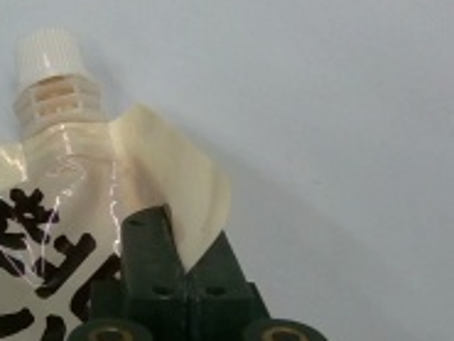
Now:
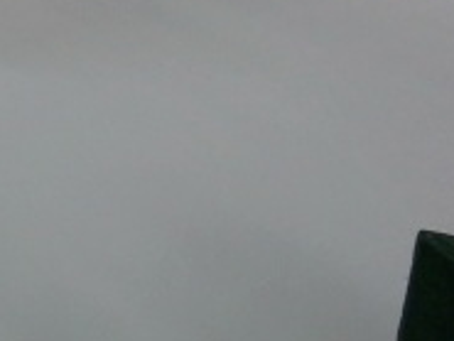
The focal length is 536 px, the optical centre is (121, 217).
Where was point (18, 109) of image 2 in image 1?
[108, 112]
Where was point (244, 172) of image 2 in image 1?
out of view
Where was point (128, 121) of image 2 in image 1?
[304, 151]
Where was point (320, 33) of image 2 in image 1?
out of view
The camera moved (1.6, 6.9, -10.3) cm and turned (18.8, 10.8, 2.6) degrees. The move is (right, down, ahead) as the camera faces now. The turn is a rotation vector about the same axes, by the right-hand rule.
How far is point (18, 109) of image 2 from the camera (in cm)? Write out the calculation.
Match in image 1: (108, 112)
Lens distortion: small
Without the rotation = (108, 112) rotated by (-18.8, -10.8, -2.6) degrees = (4, 293)
Parallax in y = 293 - 109 = 184 px
Pixels from centre = 293 - 217 = 76 px
Depth = (focal length * move down - pixels from centre * move ahead) / parallax = (536 * 6.9 - 76 * (-10.3)) / 184 = (3698.4 - (-782.8)) / 184 = 4481.2 / 184 = 24.4 cm
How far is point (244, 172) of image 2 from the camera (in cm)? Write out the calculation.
Match in image 1: out of view, so can't triangulate
Estimated depth: about 21.6 cm
